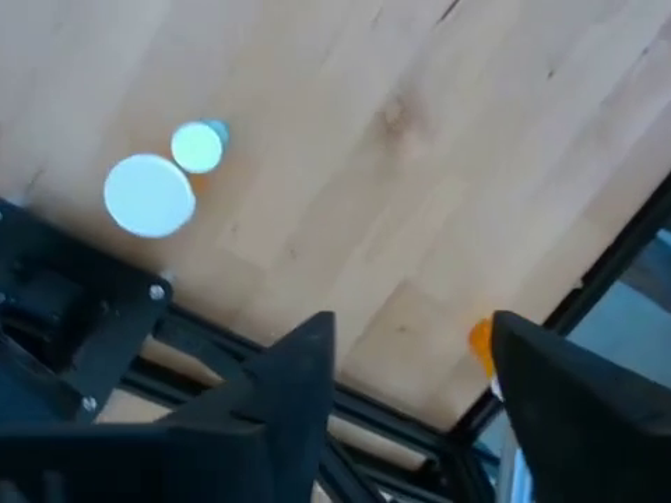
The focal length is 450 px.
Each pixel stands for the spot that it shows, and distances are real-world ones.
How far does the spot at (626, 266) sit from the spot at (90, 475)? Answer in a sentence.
In the real scene, the spot at (90, 475) and the spot at (626, 266) are separated by 443 mm, point to point.
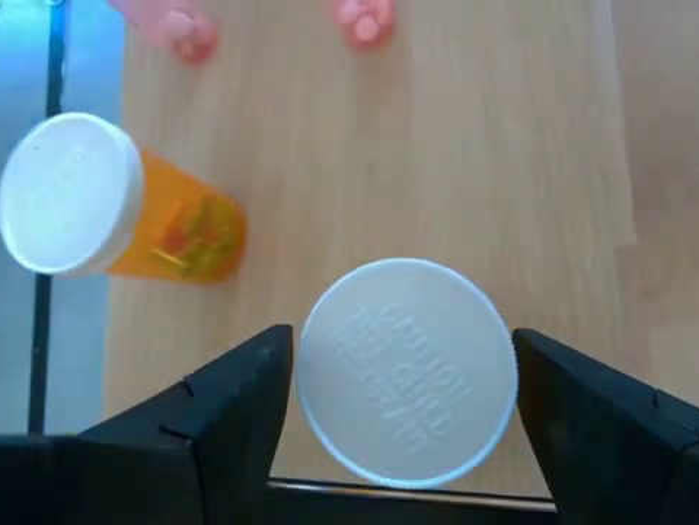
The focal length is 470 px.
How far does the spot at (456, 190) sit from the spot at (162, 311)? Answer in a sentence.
In the real scene, the spot at (162, 311) and the spot at (456, 190) are separated by 129 mm, point to point.
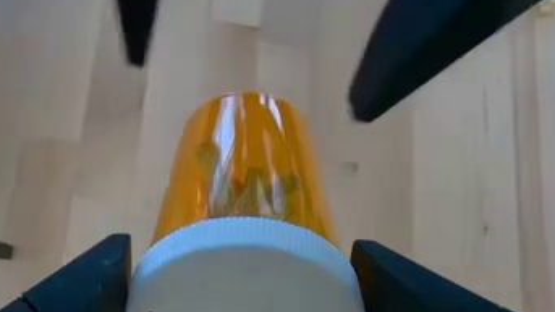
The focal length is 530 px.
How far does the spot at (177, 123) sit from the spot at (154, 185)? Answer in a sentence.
In the real scene, the spot at (154, 185) and the spot at (177, 123) are separated by 56 mm, point to point.
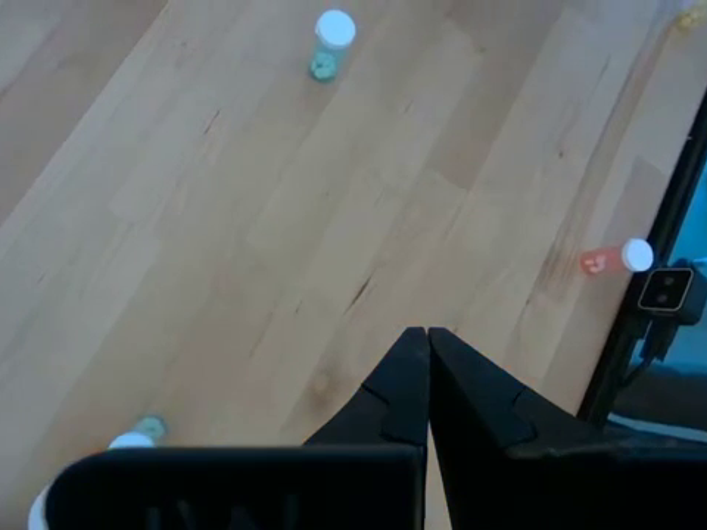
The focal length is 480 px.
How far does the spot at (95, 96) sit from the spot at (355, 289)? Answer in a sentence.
In the real scene, the spot at (355, 289) and the spot at (95, 96) are separated by 237 mm, point to point.
